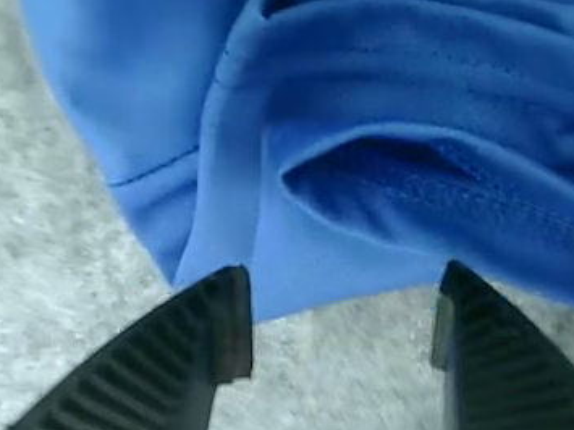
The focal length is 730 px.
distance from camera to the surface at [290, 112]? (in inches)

Somewhere near 5.4in.

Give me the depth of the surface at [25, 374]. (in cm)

Approximately 18.5cm.

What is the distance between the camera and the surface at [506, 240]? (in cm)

Maybe 14.1cm.

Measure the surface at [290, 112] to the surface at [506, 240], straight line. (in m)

They're about 0.048m apart.

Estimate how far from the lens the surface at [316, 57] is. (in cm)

That's 13.3cm.

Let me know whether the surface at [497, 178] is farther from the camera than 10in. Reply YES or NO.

NO

